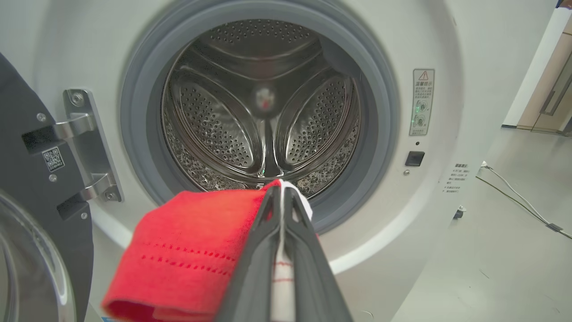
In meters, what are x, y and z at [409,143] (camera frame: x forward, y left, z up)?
(0.276, -0.154, 0.037)

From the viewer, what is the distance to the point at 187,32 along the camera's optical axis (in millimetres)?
209

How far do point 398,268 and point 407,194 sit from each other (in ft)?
0.447

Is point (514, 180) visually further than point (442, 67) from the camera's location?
Yes

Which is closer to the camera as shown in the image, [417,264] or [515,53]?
[515,53]

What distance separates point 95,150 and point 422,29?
0.378 m

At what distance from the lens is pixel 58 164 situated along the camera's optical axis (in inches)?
7.40

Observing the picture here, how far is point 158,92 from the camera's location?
0.247 metres

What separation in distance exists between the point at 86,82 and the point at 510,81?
0.457 m

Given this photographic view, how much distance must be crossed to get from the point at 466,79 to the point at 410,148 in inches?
3.65

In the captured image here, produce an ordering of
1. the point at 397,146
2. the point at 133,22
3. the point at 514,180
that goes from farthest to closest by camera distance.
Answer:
the point at 514,180 → the point at 397,146 → the point at 133,22

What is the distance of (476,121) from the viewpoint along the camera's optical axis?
25.3 cm

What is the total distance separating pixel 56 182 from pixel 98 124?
0.078 meters

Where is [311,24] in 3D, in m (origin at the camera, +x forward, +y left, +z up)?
(0.207, -0.023, 0.143)

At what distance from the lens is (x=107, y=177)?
264 mm

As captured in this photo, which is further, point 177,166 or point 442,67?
point 177,166

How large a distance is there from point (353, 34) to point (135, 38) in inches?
8.52

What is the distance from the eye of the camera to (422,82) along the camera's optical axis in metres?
0.242

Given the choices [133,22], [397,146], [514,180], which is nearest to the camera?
[133,22]

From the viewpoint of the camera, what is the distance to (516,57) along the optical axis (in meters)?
0.221

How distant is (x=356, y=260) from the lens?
35.8cm

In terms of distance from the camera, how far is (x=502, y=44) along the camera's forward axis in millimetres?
215

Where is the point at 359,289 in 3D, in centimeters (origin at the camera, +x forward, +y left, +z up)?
(38.0, -12.7, -20.4)
